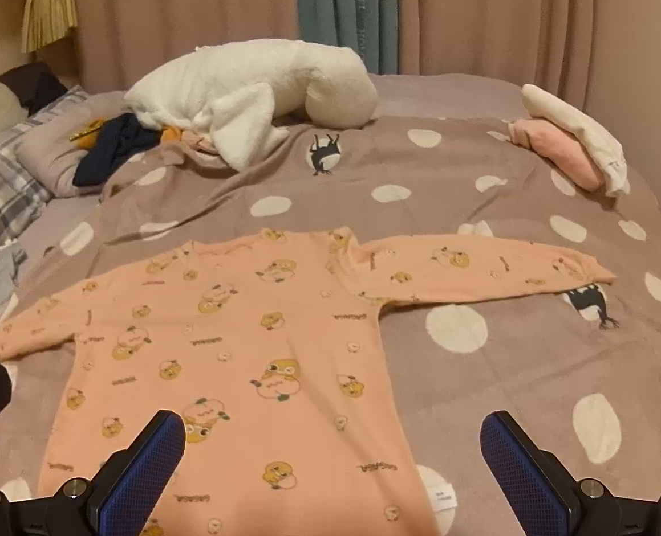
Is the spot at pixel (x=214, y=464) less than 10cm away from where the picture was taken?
No
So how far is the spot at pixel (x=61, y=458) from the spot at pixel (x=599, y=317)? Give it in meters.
Around 0.580m
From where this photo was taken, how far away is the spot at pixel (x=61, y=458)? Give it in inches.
Around 8.3in
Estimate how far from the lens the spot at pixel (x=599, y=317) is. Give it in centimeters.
Around 32.2cm
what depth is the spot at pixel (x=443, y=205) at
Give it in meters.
Around 0.510m
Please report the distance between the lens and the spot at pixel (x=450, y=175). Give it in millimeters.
Around 578mm
